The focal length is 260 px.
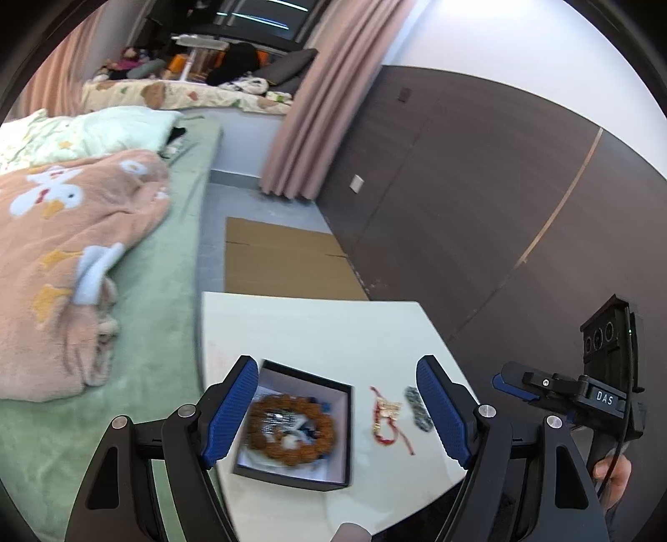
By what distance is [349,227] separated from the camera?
1.456m

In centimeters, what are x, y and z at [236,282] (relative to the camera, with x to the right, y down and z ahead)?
(-40.2, -3.0, 100.0)

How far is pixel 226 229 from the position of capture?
3.969 ft

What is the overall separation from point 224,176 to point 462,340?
1.667 meters

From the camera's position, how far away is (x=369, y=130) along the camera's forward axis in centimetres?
132.4

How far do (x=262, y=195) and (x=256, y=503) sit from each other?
174.8cm

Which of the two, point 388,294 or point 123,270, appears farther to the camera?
point 388,294

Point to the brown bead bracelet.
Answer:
(289,429)

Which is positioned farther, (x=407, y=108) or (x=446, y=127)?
(x=407, y=108)

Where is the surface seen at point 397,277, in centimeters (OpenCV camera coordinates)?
(27.2, -5.4, 111.2)

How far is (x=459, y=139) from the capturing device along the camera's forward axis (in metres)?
0.814

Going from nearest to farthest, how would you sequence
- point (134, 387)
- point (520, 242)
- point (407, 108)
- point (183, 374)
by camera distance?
1. point (134, 387)
2. point (183, 374)
3. point (520, 242)
4. point (407, 108)

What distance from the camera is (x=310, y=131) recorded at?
1354 millimetres

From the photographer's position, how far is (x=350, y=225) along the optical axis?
4.748 ft

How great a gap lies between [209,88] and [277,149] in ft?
2.061

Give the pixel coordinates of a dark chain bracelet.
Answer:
(417,407)

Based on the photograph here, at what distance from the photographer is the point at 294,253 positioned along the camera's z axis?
4.261 ft

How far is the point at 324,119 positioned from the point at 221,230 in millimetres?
901

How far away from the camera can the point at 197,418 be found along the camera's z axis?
67mm
